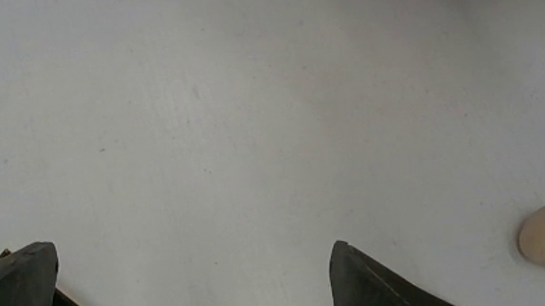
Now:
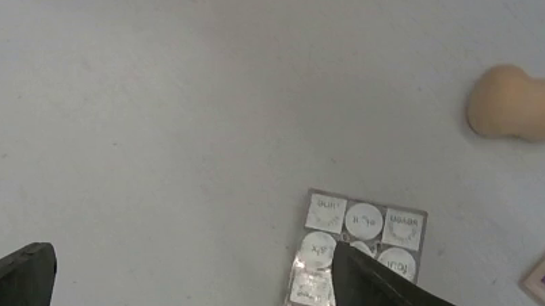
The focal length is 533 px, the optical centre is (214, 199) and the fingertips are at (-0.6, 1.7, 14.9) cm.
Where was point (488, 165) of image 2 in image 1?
[527, 285]
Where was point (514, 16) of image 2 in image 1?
out of view
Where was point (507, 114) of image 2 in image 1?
out of view
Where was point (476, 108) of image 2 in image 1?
[529, 234]
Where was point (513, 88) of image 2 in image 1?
out of view
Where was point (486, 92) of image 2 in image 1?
[544, 223]
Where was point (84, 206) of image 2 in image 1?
[164, 217]
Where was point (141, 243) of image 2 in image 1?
[208, 264]
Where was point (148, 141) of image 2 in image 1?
[236, 177]
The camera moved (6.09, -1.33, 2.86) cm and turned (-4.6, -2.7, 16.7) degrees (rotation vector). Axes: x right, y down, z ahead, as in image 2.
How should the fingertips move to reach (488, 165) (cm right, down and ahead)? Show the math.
Match in image 1: (527, 285)
Lens distortion: small
Without the rotation = (527, 285) rotated by (4.6, 2.7, -16.7) degrees = (566, 145)
Disparity in x = 566 - 488 = 78 px
Pixels from centre = 566 - 214 = 352 px
Depth = (focal length * move right - pixels from centre * move ahead) / disparity = (533 * 6.09 - 352 * 2.86) / 78 = (3245.97 - 1006.72) / 78 = 2239.25 / 78 = 28.7 cm
Right of the camera = (x - centre x) * depth / focal length = (488 - 214) * 28.7 / 533 = 14.8 cm
Down from the camera = (y - centre y) * depth / focal length = (165 - 199) * 28.7 / 533 = -1.8 cm
Offset = (right, down, depth) - fingertips = (14.8, -1.8, 28.7) - (-0.6, 1.7, 14.9) = (15.4, -3.5, 13.8) cm
Would closing now pinch that exact spot? no
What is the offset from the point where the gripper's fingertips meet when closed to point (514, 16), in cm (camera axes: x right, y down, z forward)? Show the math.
Match in image 1: out of view, so can't triangulate
Depth: about 29.6 cm
Right of the camera: about 16.9 cm
Down from the camera: about -10.3 cm
Offset = (right, down, depth) - fingertips = (16.9, -10.3, 29.6) - (-0.6, 1.7, 14.9) = (17.5, -12.0, 14.7) cm
Would closing now pinch that exact spot? no
